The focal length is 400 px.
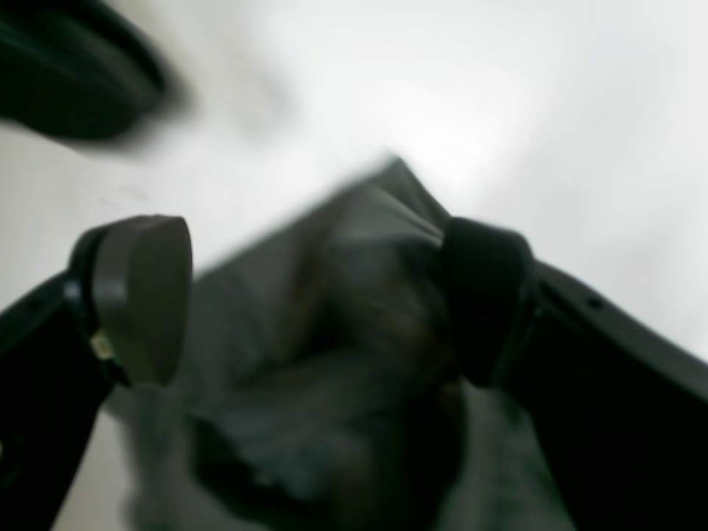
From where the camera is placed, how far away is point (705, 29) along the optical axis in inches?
9.55

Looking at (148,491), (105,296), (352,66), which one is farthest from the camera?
(352,66)

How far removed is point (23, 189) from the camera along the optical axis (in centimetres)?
25.8

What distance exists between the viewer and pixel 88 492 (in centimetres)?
19.1

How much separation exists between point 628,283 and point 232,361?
0.626 feet

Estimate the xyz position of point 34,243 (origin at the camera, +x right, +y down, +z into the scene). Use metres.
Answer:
(-0.208, -0.014, 0.242)

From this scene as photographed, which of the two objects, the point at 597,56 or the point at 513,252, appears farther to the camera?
the point at 597,56

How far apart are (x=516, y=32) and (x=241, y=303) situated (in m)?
0.232

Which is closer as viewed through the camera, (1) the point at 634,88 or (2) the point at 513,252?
(2) the point at 513,252

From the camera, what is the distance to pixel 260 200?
23.4 cm

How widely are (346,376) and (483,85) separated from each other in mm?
186

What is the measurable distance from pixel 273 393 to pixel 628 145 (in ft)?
0.727

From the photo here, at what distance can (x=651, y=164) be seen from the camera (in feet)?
0.722

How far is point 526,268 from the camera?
3.01 inches

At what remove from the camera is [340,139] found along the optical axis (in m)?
0.243

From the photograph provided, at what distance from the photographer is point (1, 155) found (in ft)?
0.888

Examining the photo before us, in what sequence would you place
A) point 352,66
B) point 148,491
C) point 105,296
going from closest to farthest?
point 105,296, point 148,491, point 352,66

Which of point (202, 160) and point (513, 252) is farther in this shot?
point (202, 160)

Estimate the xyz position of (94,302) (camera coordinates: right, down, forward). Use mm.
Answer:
(-45, 6, 65)

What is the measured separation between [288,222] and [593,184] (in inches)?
6.22

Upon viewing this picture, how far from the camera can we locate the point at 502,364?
0.262ft

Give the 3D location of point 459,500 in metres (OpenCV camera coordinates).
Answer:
(0.044, 0.101, 0.179)

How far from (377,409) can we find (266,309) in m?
0.069
